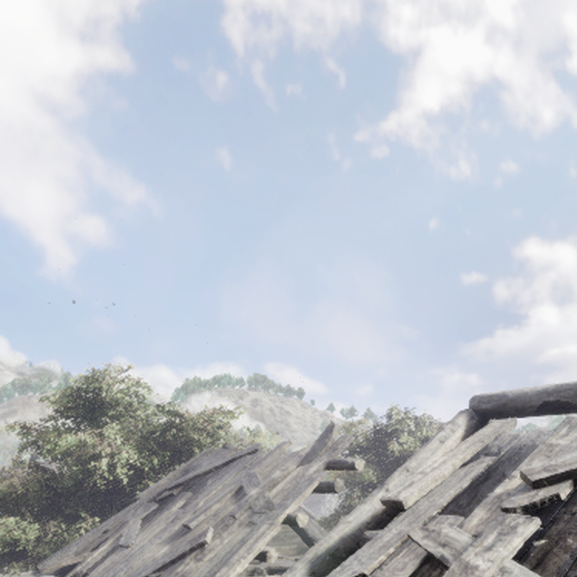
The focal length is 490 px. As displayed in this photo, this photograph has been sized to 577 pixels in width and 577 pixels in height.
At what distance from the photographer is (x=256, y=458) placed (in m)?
11.4

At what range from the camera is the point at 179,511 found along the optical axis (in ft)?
35.0

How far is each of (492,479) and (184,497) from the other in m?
8.28

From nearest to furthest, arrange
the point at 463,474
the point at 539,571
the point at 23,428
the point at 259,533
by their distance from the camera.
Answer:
the point at 539,571, the point at 463,474, the point at 259,533, the point at 23,428

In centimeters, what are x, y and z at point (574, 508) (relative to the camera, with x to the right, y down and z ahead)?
(240, 187, 364)

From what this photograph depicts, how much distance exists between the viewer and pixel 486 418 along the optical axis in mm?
7346

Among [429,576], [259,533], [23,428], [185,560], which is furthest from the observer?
[23,428]

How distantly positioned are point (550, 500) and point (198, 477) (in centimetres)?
1003

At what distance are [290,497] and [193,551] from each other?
6.06 feet

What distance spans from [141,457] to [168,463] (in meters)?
1.07

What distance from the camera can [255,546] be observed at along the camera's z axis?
23.1ft

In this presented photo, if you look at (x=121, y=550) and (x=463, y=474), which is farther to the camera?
(x=121, y=550)

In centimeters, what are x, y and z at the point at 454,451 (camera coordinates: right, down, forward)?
(213, 213, 587)

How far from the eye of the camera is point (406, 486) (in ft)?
17.2

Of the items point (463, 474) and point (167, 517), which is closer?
point (463, 474)

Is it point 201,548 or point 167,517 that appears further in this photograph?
point 167,517

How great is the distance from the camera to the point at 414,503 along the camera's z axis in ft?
16.4

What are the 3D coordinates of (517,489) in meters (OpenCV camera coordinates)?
(2.21, 1.98, 4.30)

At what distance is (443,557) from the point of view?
11.9 feet

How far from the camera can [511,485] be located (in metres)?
4.45

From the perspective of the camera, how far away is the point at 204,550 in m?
8.09

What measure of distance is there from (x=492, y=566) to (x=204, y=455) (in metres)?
12.3

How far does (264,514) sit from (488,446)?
13.9 feet
